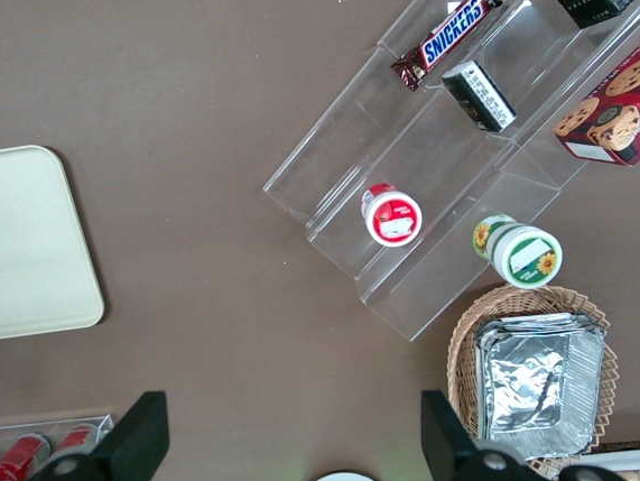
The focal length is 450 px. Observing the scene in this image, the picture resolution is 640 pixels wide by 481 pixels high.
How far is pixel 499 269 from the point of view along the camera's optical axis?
39.2 cm

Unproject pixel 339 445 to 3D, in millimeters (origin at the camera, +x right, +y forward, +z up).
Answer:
(30, 698, -322)

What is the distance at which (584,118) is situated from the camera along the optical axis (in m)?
0.434

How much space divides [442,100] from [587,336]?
35.5 cm

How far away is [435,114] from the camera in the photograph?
559 mm

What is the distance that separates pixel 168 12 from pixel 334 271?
1.237ft

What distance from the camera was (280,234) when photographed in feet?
1.973

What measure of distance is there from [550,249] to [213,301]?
1.419 feet

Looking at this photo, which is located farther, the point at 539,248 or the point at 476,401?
the point at 476,401

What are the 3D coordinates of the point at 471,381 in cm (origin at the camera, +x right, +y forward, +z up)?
(21.1, 61.8, -19.7)

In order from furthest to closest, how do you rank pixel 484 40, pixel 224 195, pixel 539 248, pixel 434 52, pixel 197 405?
pixel 197 405
pixel 224 195
pixel 484 40
pixel 434 52
pixel 539 248

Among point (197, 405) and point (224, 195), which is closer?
point (224, 195)

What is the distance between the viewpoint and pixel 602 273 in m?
0.626

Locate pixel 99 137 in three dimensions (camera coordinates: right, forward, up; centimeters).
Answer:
(-27.5, 56.0, 12.9)

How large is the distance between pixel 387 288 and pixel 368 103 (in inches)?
9.44

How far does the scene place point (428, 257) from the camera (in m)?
0.565

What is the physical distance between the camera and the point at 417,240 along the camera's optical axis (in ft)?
1.851

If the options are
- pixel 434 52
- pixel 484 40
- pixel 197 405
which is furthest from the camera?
pixel 197 405

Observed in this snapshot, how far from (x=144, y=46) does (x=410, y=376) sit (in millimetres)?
571

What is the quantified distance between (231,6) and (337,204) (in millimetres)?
265

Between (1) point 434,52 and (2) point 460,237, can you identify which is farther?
(2) point 460,237

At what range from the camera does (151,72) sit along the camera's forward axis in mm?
540

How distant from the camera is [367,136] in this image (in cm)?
56.6
